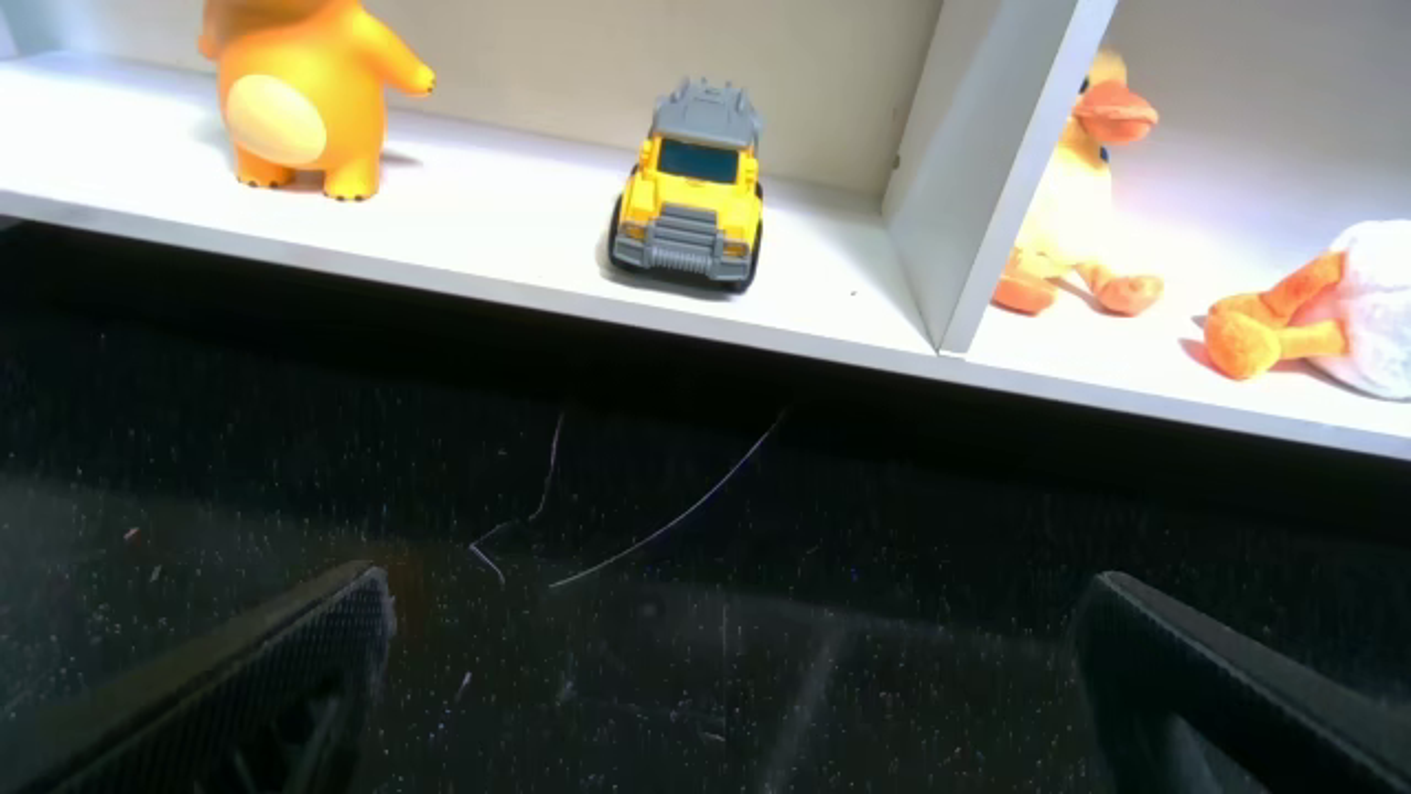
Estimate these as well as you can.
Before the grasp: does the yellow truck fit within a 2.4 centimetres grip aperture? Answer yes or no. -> no
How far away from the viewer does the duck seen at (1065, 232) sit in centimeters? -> 34.0
